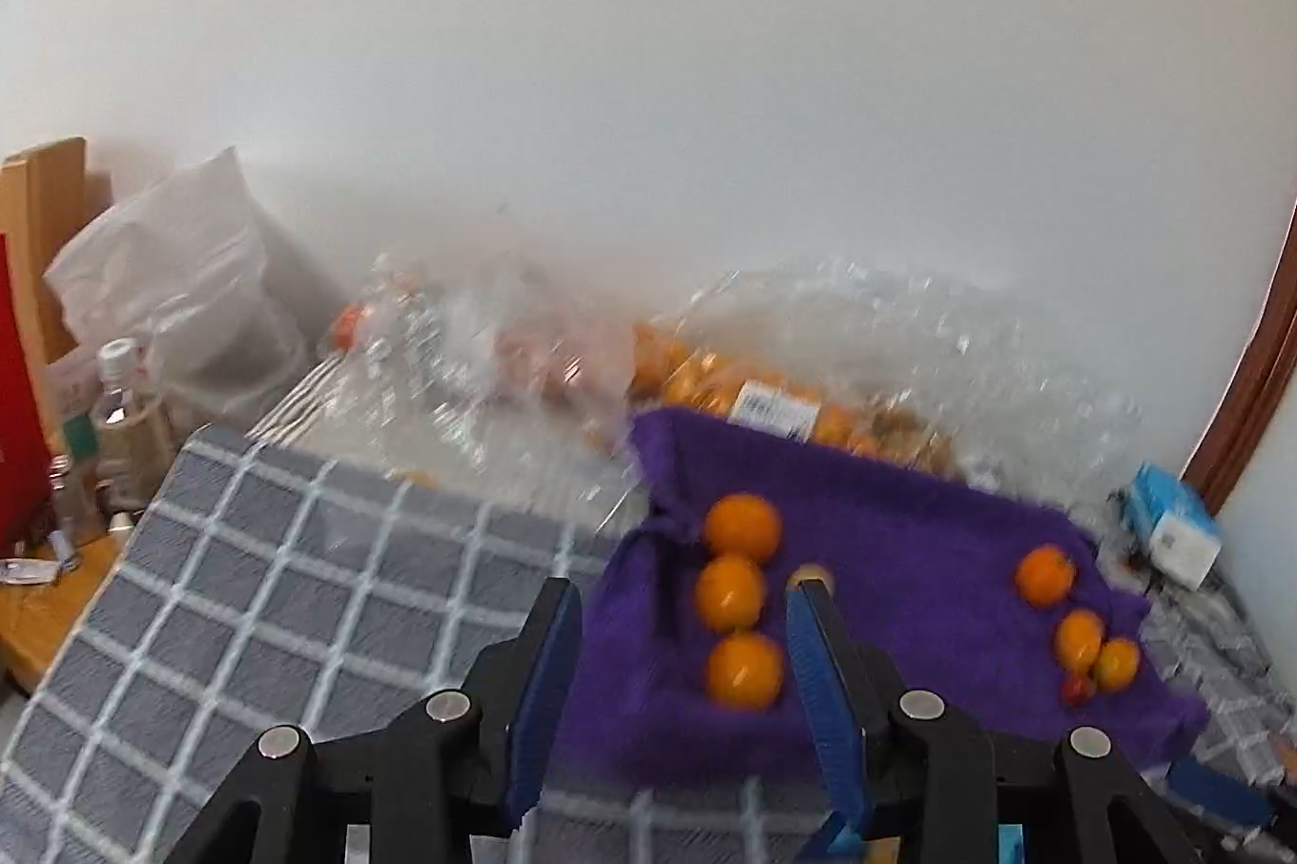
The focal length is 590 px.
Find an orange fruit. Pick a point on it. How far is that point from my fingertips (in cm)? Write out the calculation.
Where the fingertips would meet: at (684, 598), depth ≈ 13.1 cm
Orange fruit: at (728, 589), depth ≈ 25.1 cm
Forward = object depth - fingertip depth = 25.1 - 13.1 = 12.0 cm
Right of the fingertips ≈ 1.9 cm
Down from the fingertips ≈ 2.8 cm
Distance = sqrt(forward^2 + right^2 + down^2) = sqrt(12.0^2 + 1.9^2 + 2.8^2) = 12.5 cm
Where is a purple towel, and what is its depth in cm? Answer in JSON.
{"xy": [923, 555], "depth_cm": 35.6}
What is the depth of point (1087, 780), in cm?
5.4
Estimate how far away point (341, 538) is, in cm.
23.4
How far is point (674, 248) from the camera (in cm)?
46.4
